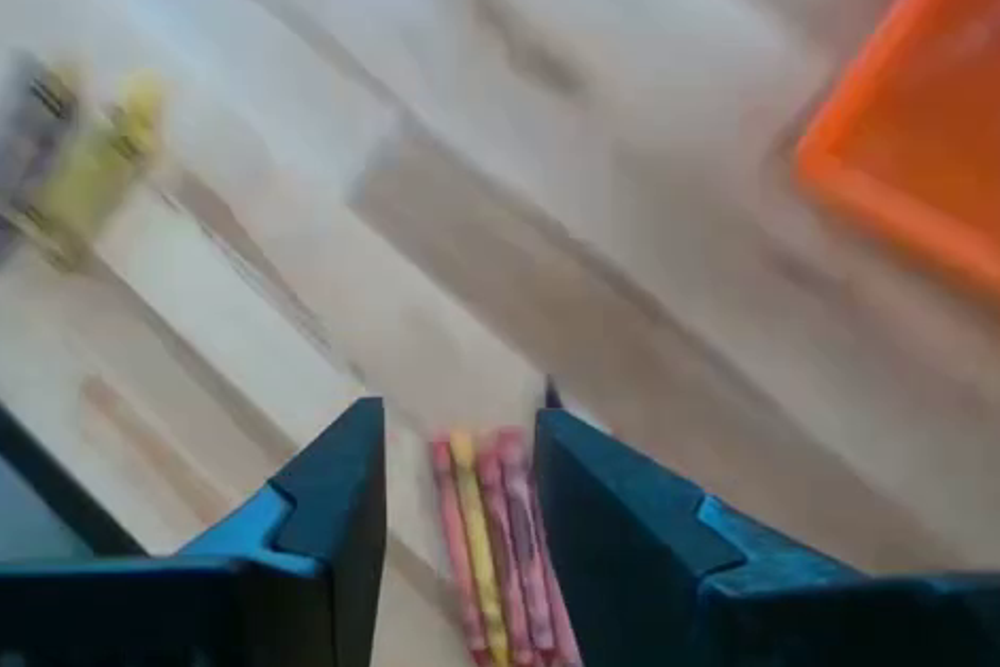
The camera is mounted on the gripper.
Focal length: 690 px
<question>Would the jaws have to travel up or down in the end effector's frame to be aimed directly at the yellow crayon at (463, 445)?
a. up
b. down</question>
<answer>b. down</answer>
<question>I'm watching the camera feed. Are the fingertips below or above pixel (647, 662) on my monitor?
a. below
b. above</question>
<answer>b. above</answer>
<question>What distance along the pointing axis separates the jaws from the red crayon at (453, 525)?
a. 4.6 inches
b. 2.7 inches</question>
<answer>a. 4.6 inches</answer>
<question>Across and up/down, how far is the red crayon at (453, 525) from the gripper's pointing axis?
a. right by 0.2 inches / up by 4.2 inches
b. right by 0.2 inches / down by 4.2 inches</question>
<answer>b. right by 0.2 inches / down by 4.2 inches</answer>
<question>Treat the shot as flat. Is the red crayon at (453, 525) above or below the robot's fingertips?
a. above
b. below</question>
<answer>b. below</answer>
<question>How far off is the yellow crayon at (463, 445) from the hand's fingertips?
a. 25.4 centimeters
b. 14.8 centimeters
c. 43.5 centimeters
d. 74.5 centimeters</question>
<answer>b. 14.8 centimeters</answer>
